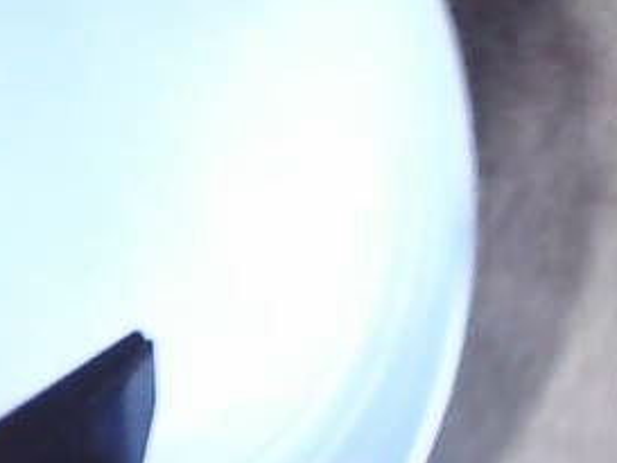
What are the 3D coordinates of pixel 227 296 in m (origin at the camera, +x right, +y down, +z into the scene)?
(-0.016, 0.013, 0.213)

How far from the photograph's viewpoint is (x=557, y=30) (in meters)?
0.176

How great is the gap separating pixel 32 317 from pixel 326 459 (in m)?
0.080

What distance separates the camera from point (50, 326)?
23.6cm

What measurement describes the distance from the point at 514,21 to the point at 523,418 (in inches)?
2.83

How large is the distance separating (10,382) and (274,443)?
70mm

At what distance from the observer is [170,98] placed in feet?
0.708

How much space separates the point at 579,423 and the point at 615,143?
0.050 metres

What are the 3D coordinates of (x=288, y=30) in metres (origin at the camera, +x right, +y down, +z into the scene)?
(-0.004, -0.040, 0.198)

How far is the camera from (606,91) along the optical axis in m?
0.173

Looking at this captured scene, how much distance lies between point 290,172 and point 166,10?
0.045 meters

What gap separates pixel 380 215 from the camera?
19.2 cm

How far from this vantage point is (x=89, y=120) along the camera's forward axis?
0.227 meters

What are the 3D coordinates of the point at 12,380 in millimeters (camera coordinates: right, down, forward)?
(-66, 33, 243)

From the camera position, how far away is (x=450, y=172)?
17.6cm

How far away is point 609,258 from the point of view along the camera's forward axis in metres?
0.175

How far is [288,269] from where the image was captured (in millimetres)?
205

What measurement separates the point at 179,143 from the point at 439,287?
0.220ft
